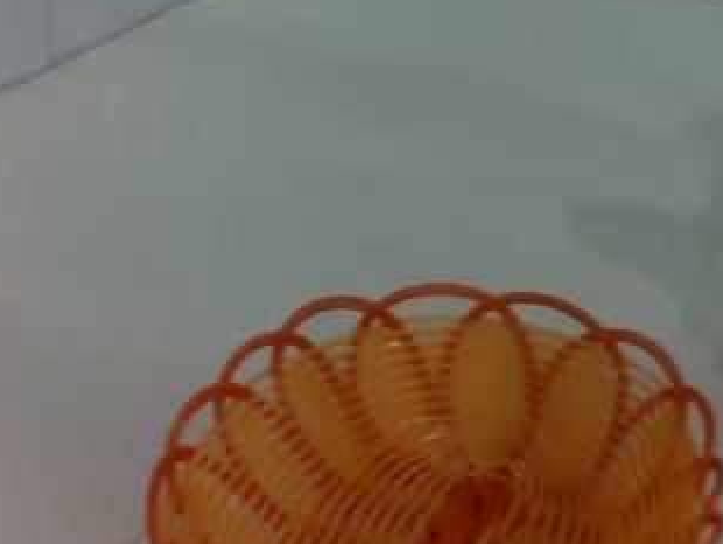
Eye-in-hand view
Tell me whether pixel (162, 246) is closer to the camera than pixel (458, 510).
no

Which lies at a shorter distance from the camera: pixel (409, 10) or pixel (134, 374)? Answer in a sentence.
Pixel (134, 374) is closer to the camera.

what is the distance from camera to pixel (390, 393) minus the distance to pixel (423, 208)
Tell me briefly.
Looks like -17.0 centimeters.

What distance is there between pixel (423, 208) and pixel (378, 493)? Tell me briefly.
Close to 20.6 centimeters.

